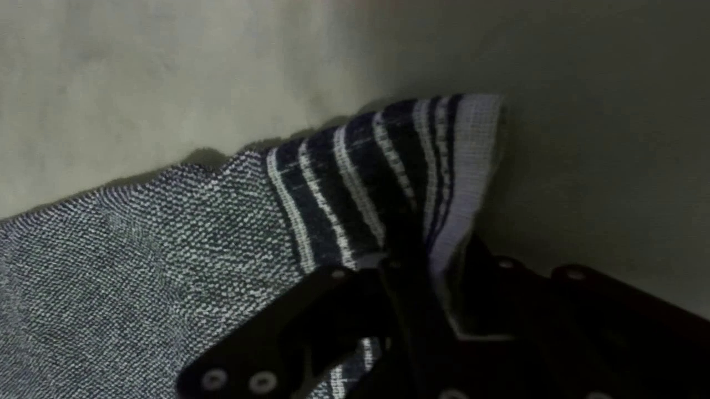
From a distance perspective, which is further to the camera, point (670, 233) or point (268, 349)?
point (670, 233)

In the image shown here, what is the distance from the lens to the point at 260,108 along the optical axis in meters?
0.212

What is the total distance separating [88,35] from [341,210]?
0.218 meters

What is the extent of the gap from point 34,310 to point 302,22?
0.914 feet

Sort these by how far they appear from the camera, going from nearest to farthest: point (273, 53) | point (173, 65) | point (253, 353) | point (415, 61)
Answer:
point (253, 353), point (415, 61), point (273, 53), point (173, 65)

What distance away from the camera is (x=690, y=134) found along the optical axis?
0.140m

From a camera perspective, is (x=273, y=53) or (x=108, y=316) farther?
(x=108, y=316)

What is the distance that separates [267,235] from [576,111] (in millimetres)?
140

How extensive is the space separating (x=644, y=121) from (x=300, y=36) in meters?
0.149

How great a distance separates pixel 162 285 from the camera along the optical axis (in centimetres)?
23.2

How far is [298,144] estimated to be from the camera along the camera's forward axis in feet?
0.576

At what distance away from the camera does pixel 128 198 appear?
235 millimetres

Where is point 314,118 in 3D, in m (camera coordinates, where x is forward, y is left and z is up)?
(0.199, 0.020, 0.041)

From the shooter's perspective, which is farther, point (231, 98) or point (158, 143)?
point (158, 143)

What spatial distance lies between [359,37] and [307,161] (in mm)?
64

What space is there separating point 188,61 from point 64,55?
0.113m

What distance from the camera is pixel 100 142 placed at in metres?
0.268

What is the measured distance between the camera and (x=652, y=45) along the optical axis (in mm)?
142

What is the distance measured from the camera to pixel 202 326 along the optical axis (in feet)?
0.722

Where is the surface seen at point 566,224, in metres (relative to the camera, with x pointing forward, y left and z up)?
(0.159, -0.082, -0.009)

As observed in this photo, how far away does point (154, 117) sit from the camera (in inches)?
9.62

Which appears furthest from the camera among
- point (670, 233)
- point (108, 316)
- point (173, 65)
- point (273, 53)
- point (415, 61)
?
point (108, 316)

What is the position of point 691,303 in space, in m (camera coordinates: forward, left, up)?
(0.146, -0.120, -0.037)
